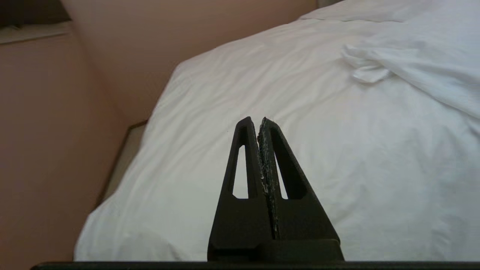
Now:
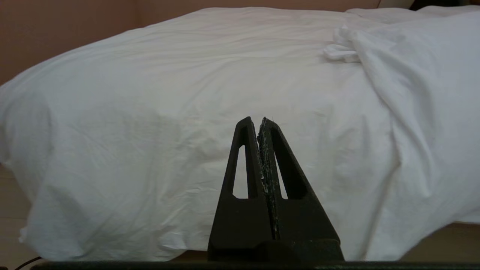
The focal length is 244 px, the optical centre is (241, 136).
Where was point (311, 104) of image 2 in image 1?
[396, 135]
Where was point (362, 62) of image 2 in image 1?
[401, 76]
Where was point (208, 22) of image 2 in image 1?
[210, 83]
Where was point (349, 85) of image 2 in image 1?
[411, 103]
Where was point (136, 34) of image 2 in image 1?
[170, 127]
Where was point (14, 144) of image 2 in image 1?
out of view
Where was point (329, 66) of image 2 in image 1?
[375, 91]
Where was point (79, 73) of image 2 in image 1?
[173, 196]
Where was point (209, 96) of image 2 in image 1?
[308, 166]
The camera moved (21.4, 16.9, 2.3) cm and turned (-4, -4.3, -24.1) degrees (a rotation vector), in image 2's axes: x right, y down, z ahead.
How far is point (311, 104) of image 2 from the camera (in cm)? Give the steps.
Match in image 1: (396, 135)
Lens distortion: small
Without the rotation = (396, 135) rotated by (4, 4.3, 24.1) degrees = (411, 188)
Shift in x = 411 - 311 = 100 px
Pixels from centre = 411 - 241 = 170 px
Depth = (focal length · move right - pixels from centre · move ahead) / shift = (244 · 21.4 - 170 · 2.3) / 100 = (5221.6 - 391) / 100 = 4830.6 / 100 = 48.3 cm
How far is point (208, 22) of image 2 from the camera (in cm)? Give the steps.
Match in image 1: (210, 83)
Lens distortion: small
Without the rotation = (210, 83) rotated by (4, 4.3, 24.1) degrees = (256, 61)
Shift in x = 256 - 208 = 48 px
Pixels from centre = 256 - 241 = 15 px
Depth = (focal length · move right - pixels from centre · move ahead) / shift = (244 · 21.4 - 15 · 2.3) / 48 = (5221.6 - 34.5) / 48 = 5187.1 / 48 = 108.1 cm
